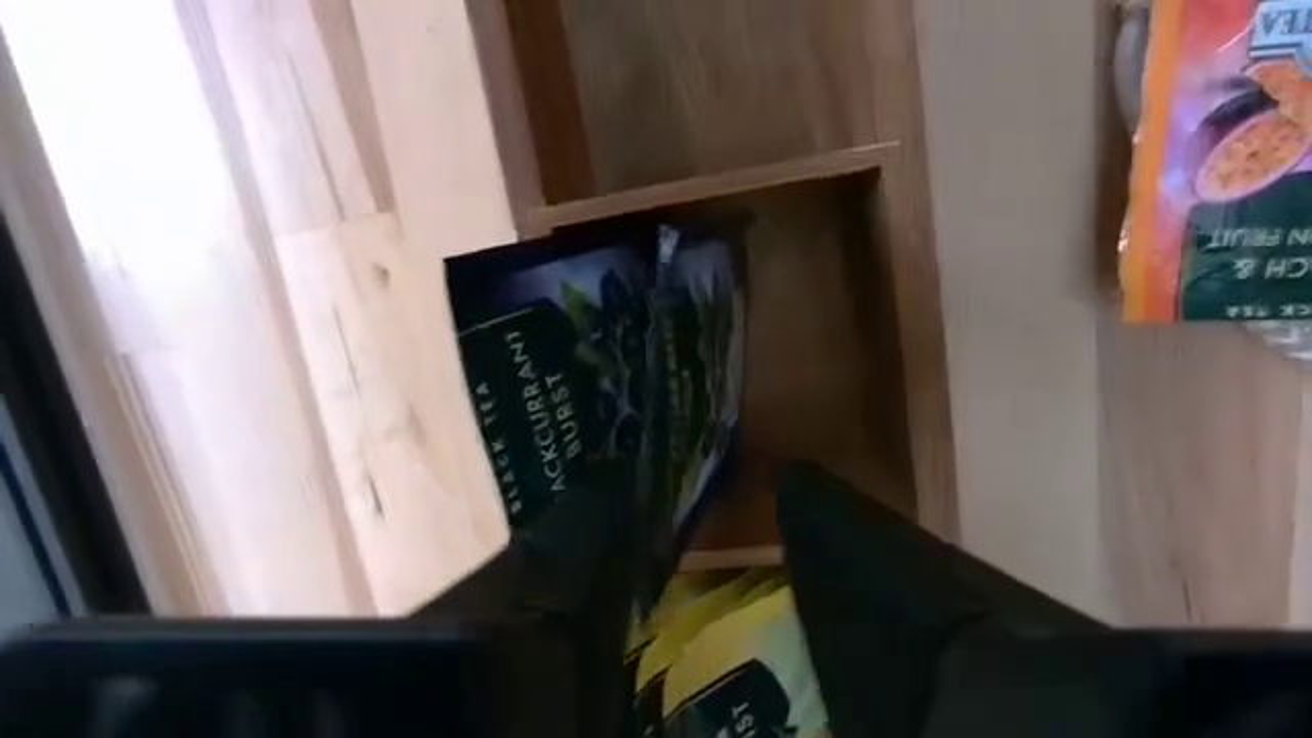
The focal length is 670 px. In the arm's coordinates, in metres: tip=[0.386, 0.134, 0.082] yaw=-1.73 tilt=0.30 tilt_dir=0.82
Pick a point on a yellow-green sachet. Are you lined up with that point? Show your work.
Yellow-green sachet: pixel (706, 667)
Where the gripper would land: (766, 399)
Offset right in the image ≈ -0.004 m
Offset up in the image ≈ -0.040 m
Image right, in the arm's axes = (cos(yaw), sin(yaw)) = (cos(-1.73), sin(-1.73)) = (-0.159, -0.987)
Image up, in the arm's axes = (-sin(yaw), cos(yaw)) = (0.987, -0.159)
Move = offset right * image right + offset up * image up = -0.004 * (-0.159, -0.987) + (-0.040) * (0.987, -0.159) = (-0.039, 0.010) m
Target = tip + move = (0.386, 0.134) + (-0.039, 0.010) = (0.347, 0.144) m
Distance to move = sqrt((-0.039)^2 + 0.010^2) = 0.040 m
Lined up (within 0.02 m)? 0.040 >= 0.02, so no
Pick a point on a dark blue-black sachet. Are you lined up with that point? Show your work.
Dark blue-black sachet: pixel (595, 390)
Where the gripper would land: (766, 399)
Offset right in the image ≈ -0.023 m
Offset up in the image ≈ 0.015 m
Image right, in the arm's axes = (cos(yaw), sin(yaw)) = (cos(-1.73), sin(-1.73)) = (-0.159, -0.987)
Image up, in the arm's axes = (-sin(yaw), cos(yaw)) = (0.987, -0.159)
Move = offset right * image right + offset up * image up = -0.023 * (-0.159, -0.987) + 0.015 * (0.987, -0.159) = (0.018, 0.020) m
Target = tip + move = (0.386, 0.134) + (0.018, 0.020) = (0.404, 0.154) m
Distance to move = sqrt(0.018^2 + 0.020^2) = 0.027 m
Lined up (within 0.02 m)? 0.027 >= 0.02, so no
